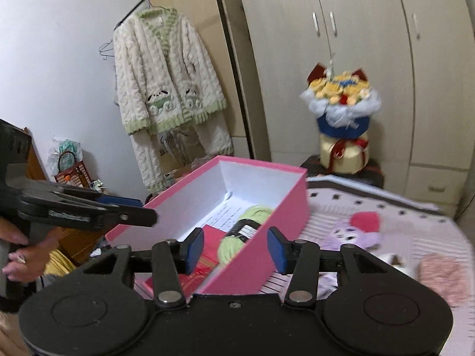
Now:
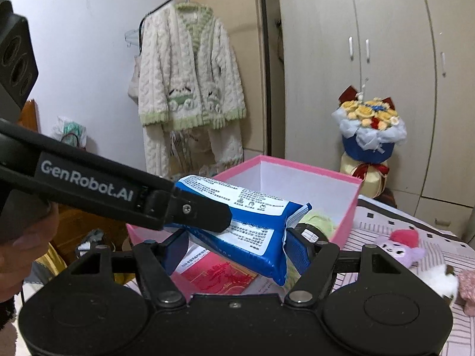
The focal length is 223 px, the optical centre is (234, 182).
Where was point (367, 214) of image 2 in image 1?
[333, 196]
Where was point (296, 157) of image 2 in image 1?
[279, 140]
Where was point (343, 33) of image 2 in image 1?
[306, 9]
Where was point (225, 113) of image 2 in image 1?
[206, 107]
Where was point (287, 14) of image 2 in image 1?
[248, 1]
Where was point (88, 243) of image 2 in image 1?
[98, 249]
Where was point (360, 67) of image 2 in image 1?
[328, 41]
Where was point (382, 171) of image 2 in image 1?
[361, 144]
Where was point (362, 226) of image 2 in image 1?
[325, 209]
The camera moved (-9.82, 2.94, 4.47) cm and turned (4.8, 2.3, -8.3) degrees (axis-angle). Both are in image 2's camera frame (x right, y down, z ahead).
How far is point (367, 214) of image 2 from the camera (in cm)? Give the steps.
Match in image 1: (333, 196)
Lens distortion: too large to triangulate
Depth by eye ≈ 41.8 cm
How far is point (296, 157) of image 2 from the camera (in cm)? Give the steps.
Match in image 1: (279, 140)
Lens distortion: small
Without the rotation = (279, 140) rotated by (-4.8, -2.3, 8.3) degrees = (273, 165)
Shift in x = 273 - 296 = -23 px
Pixels from centre = 273 - 234 = 39 px
Depth = (focal length · move right - pixels from centre · move ahead) / shift = (223 · (-9.82) - 39 · 4.47) / (-23) = (-2189.86 - 174.33) / (-23) = -2364.19 / (-23) = 102.8 cm
